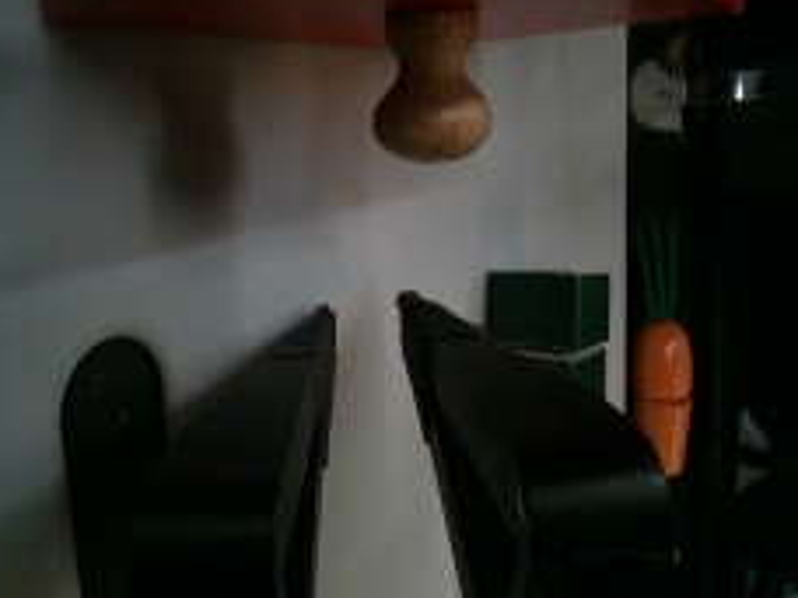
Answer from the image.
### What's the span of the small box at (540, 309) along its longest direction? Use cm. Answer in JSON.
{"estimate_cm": 4.2}

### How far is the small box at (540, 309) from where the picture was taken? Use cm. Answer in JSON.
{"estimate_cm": 18.9}

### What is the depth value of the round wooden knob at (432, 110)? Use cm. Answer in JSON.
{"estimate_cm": 9.6}

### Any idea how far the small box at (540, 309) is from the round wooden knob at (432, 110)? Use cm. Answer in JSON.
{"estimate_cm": 11.1}

